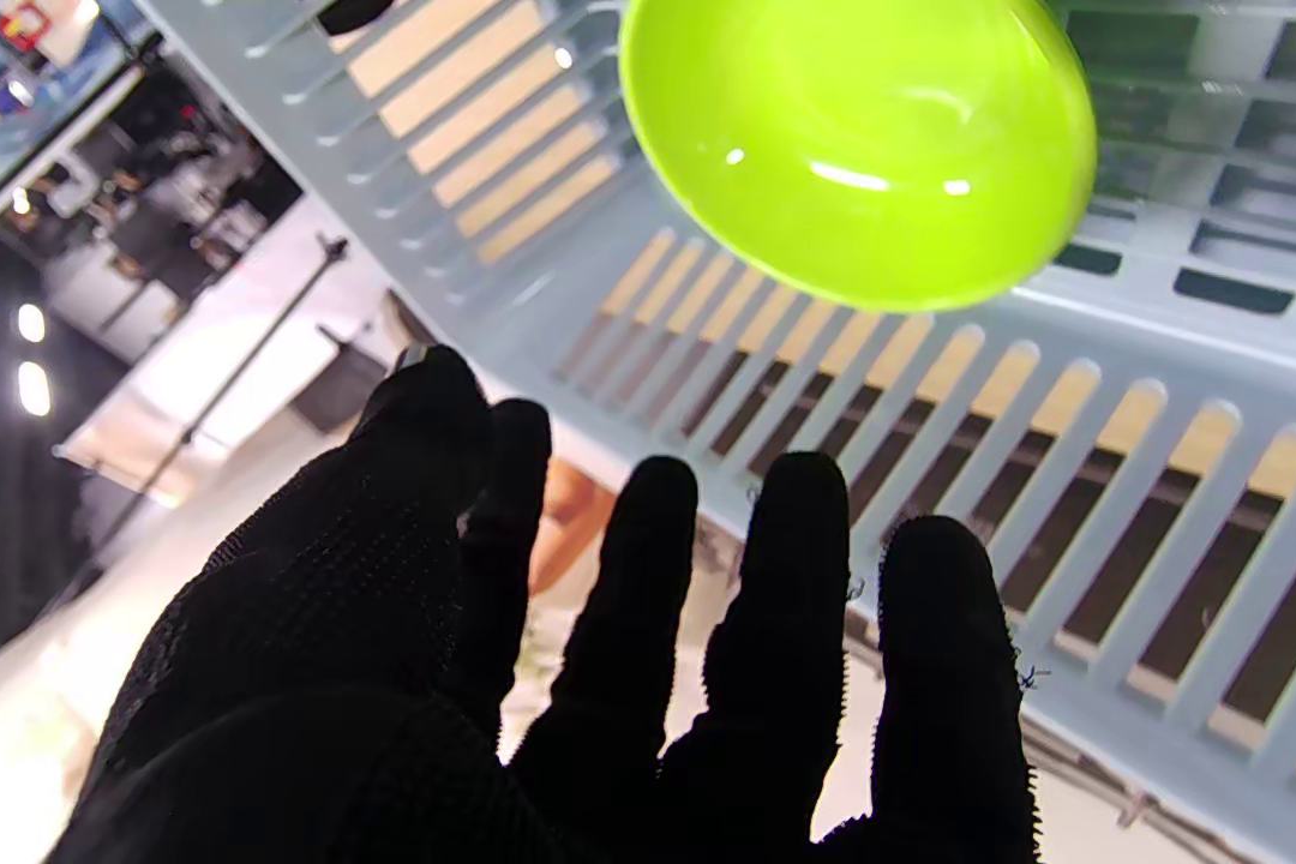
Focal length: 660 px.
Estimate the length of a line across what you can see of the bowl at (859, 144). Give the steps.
Real size ≈ 14.6 cm
Edge pixels: (647, 156), (1096, 156)
Apparent size = 1096 - 647 = 449 px
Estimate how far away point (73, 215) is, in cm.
402.2
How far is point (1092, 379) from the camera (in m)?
0.242
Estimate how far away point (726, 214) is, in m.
0.268
